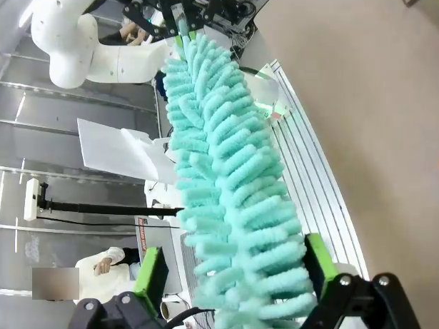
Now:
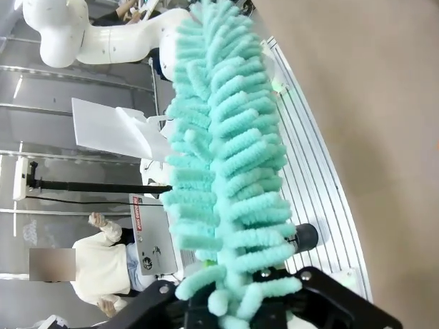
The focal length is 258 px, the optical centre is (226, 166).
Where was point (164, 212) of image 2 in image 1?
[169, 233]
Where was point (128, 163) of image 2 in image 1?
[131, 184]
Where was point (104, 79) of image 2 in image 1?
[107, 99]
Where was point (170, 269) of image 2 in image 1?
[175, 289]
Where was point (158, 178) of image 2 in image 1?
[163, 198]
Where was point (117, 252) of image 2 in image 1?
[120, 271]
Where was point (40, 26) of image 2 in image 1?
[49, 49]
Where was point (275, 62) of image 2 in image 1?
[278, 85]
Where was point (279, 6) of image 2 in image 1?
[282, 30]
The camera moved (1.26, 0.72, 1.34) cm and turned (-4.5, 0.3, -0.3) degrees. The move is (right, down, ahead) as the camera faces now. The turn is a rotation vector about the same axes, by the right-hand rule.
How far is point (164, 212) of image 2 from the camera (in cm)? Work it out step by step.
Match in image 1: (169, 233)
Lens distortion: small
Corrected for the turn = (169, 233) rotated by (4.5, -0.3, 0.3) degrees = (168, 212)
Shift in x = 168 - 164 = 4 px, too small to triangulate
Depth: about 114.9 cm
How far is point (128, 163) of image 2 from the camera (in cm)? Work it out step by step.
Match in image 1: (131, 184)
Lens distortion: too large to triangulate
Depth: about 273.0 cm
